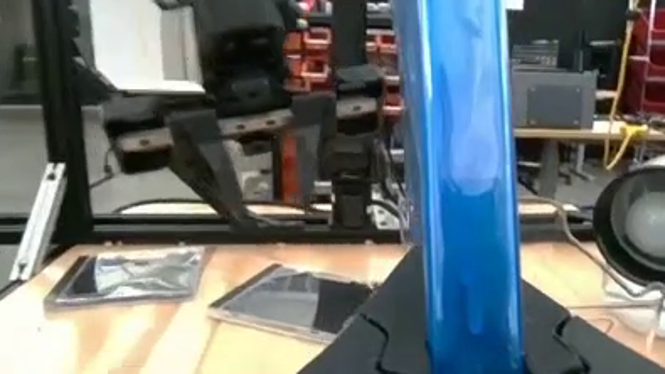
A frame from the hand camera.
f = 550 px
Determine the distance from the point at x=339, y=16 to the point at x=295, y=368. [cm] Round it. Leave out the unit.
42

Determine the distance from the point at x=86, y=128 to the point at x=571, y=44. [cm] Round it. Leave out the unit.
431

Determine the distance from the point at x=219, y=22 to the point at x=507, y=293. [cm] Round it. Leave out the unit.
29

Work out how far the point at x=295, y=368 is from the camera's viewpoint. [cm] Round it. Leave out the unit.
46

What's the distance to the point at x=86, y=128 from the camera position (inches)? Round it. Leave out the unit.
29

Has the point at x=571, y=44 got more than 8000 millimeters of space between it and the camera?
no

